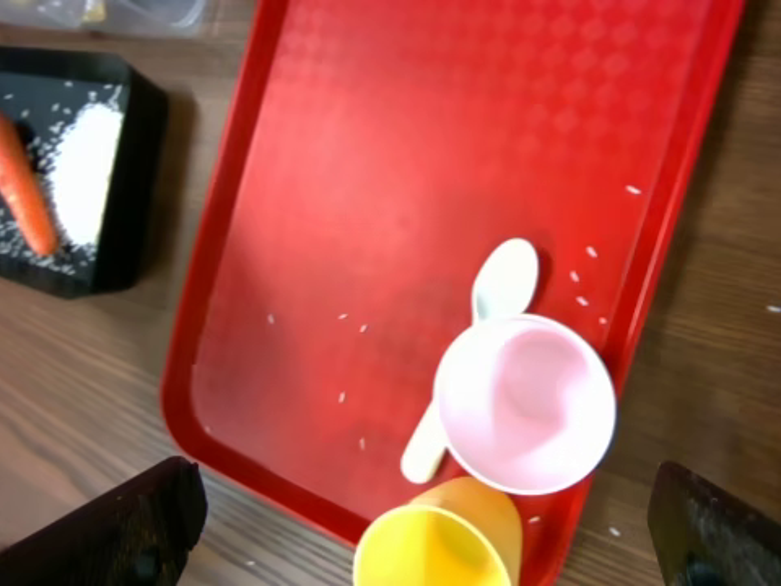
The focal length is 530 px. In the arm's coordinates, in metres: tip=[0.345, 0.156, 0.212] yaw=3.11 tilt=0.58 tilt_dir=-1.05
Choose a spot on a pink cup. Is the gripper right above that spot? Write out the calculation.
Pink cup: at (521, 383)
Going straight down, the gripper lands at: (546, 375)
Offset right in the image ≈ -0.014 m
Offset up in the image ≈ -0.005 m
Image right, in the arm's axes = (cos(yaw), sin(yaw)) = (cos(3.11), sin(3.11)) = (-1.000, 0.032)
Image up, in the arm's axes = (-sin(yaw), cos(yaw)) = (-0.032, -1.000)
Move = offset right × image right + offset up × image up = -0.014 × (-1.000, 0.032) + (-0.005) × (-0.032, -1.000) = (0.014, 0.005) m
Target = tip + move = (0.345, 0.156) + (0.014, 0.005) = (0.359, 0.161) m
Distance to move = √(0.014² + 0.005²) = 0.015 m
Lined up (within 0.02 m)? 0.015 < 0.02, so yes
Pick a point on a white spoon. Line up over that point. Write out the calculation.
White spoon: at (508, 277)
Going straight down, the gripper lands at: (546, 375)
Offset right in the image ≈ -0.020 m
Offset up in the image ≈ 0.055 m
Image right, in the arm's axes = (cos(yaw), sin(yaw)) = (cos(3.11), sin(3.11)) = (-1.000, 0.032)
Image up, in the arm's axes = (-sin(yaw), cos(yaw)) = (-0.032, -1.000)
Move = offset right × image right + offset up × image up = -0.020 × (-1.000, 0.032) + 0.055 × (-0.032, -1.000) = (0.018, -0.056) m
Target = tip + move = (0.345, 0.156) + (0.018, -0.056) = (0.363, 0.100) m
Distance to move = √(0.018² + (-0.056)²) = 0.059 m
Already lined up (within 0.02 m)? 0.059 ≥ 0.02, so no
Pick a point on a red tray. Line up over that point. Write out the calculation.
Red tray: at (449, 127)
Going straight down, the gripper lands at: (546, 375)
Offset right in the image ≈ -0.058 m
Offset up in the image ≈ 0.150 m
Image right, in the arm's axes = (cos(yaw), sin(yaw)) = (cos(3.11), sin(3.11)) = (-1.000, 0.032)
Image up, in the arm's axes = (-sin(yaw), cos(yaw)) = (-0.032, -1.000)
Move = offset right × image right + offset up × image up = -0.058 × (-1.000, 0.032) + 0.150 × (-0.032, -1.000) = (0.053, -0.152) m
Target = tip + move = (0.345, 0.156) + (0.053, -0.152) = (0.398, 0.004) m
Distance to move = √(0.053² + (-0.152)²) = 0.161 m
Already lined up (within 0.02 m)? 0.161 ≥ 0.02, so no
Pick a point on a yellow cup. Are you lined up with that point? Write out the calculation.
Yellow cup: at (443, 542)
Going straight down, the gripper lands at: (546, 375)
Offset right in the image ≈ -0.061 m
Offset up in the image ≈ -0.102 m
Image right, in the arm's axes = (cos(yaw), sin(yaw)) = (cos(3.11), sin(3.11)) = (-1.000, 0.032)
Image up, in the arm's axes = (-sin(yaw), cos(yaw)) = (-0.032, -1.000)
Move = offset right × image right + offset up × image up = -0.061 × (-1.000, 0.032) + (-0.102) × (-0.032, -1.000) = (0.064, 0.100) m
Target = tip + move = (0.345, 0.156) + (0.064, 0.100) = (0.409, 0.256) m
Distance to move = √(0.064² + 0.100²) = 0.119 m
Lined up (within 0.02 m)? 0.119 ≥ 0.02, so no
